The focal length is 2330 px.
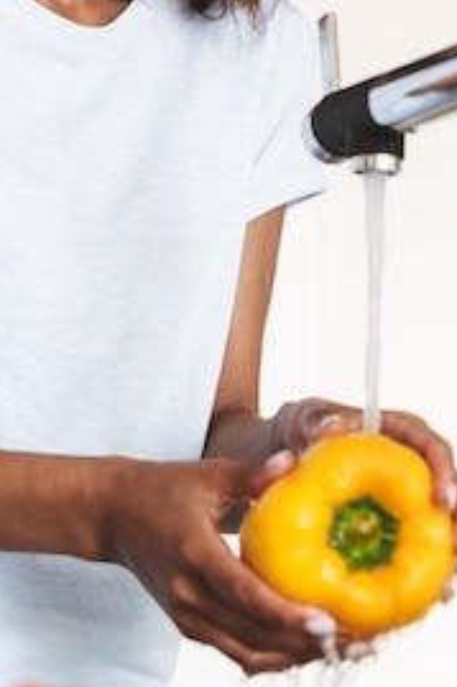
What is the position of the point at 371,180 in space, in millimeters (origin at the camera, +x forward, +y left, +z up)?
(1270, -78, 89)

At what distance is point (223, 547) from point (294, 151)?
72 centimetres

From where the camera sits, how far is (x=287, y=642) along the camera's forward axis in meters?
1.26

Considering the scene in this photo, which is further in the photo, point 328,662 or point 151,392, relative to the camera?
point 151,392

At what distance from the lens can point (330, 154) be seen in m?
1.26

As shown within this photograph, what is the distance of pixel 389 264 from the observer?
11.4 feet

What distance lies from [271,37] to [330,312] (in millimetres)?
1457

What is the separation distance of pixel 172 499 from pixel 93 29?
0.63 metres

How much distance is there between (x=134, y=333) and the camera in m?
1.68

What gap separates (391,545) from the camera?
1280 millimetres

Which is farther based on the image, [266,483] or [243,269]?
[243,269]

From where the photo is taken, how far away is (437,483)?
1.27 metres

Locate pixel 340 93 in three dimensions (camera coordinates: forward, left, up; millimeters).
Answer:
(1244, -60, 134)

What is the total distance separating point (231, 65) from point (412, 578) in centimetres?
64

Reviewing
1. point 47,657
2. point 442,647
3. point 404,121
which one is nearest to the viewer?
point 404,121

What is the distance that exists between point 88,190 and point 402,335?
5.97 ft

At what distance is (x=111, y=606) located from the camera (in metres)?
1.63

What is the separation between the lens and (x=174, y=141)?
5.69ft

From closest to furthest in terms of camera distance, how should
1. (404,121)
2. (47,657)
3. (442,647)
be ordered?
(404,121) < (47,657) < (442,647)

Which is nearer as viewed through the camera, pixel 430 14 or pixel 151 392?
pixel 151 392

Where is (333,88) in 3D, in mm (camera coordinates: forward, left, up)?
(1331, -60, 146)

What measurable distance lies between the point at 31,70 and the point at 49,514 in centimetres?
50

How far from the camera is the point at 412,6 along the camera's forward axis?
349 centimetres
